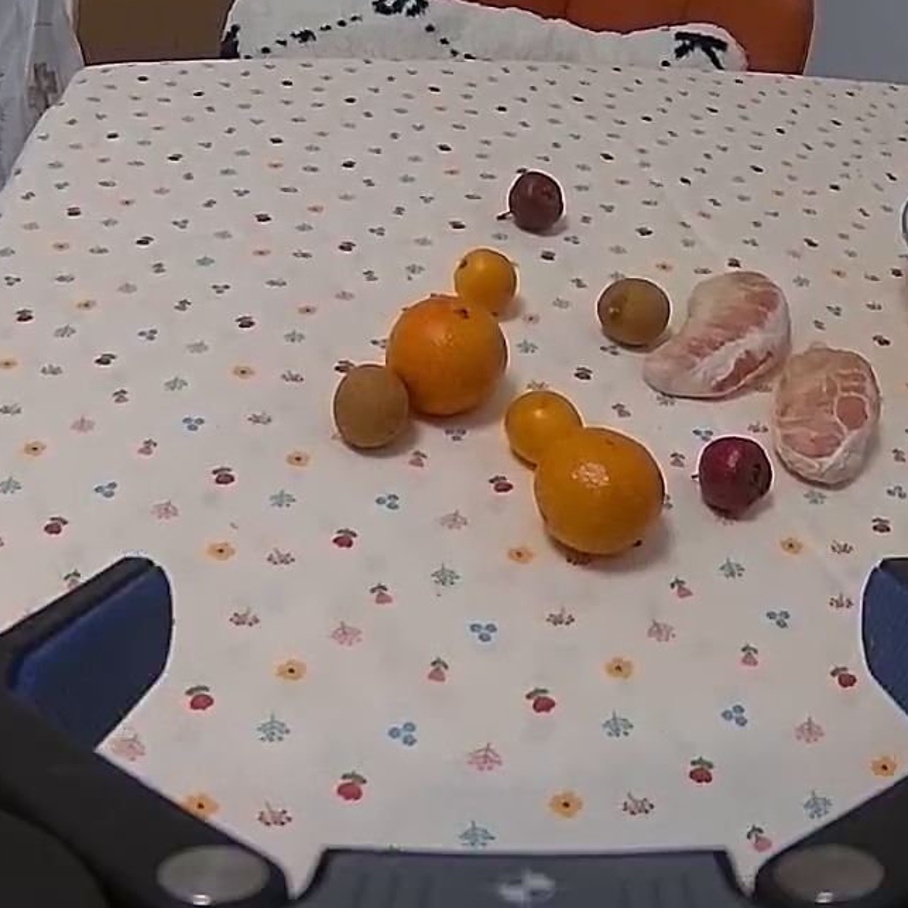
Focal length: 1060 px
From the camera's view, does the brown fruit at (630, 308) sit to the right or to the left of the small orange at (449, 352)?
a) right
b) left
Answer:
a
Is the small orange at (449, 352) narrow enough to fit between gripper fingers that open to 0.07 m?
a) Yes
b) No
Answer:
a
